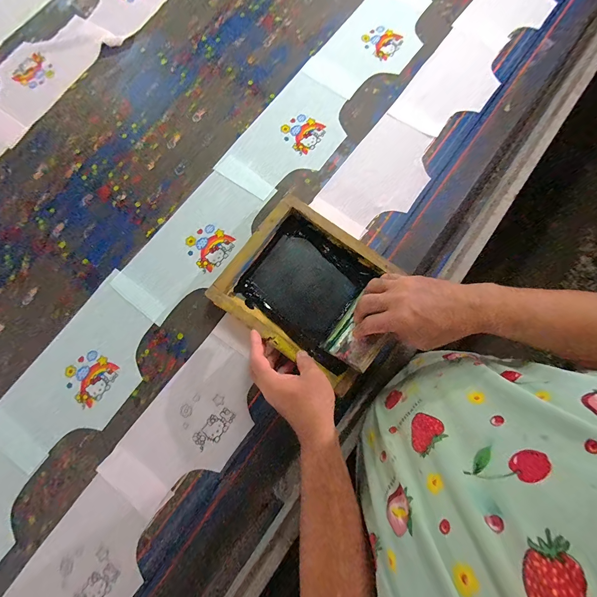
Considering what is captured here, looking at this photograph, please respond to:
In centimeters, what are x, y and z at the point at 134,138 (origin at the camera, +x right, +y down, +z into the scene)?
(-32.0, -31.3, 57.6)

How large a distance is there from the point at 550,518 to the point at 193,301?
0.494 meters

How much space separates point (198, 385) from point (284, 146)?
468 mm

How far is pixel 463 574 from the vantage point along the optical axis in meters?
0.212

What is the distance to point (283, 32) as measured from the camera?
626mm

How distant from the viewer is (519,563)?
19.7 centimetres

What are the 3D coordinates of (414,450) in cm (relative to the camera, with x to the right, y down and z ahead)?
(12.7, 16.6, 32.3)

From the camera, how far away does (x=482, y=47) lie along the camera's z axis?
2.058ft

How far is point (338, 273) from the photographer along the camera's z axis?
0.522 meters

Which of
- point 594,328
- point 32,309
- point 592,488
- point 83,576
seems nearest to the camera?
point 592,488

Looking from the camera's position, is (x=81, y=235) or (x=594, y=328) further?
(x=81, y=235)

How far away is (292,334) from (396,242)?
9.84 inches

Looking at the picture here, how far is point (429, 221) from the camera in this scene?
55.7 centimetres

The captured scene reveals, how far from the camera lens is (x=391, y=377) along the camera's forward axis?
0.460 meters

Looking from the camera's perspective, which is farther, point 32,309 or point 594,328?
point 32,309

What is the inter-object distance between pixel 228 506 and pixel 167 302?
340 millimetres

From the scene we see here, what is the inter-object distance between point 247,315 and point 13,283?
426mm

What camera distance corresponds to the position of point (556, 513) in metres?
0.206

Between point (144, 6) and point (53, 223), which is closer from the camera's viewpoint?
point (53, 223)

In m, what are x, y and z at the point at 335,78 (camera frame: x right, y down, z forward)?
(0.076, -0.450, 0.603)

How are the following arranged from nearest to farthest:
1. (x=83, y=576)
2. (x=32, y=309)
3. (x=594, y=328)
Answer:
(x=594, y=328) → (x=83, y=576) → (x=32, y=309)

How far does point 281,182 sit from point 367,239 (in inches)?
7.68

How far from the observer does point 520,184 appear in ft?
1.852
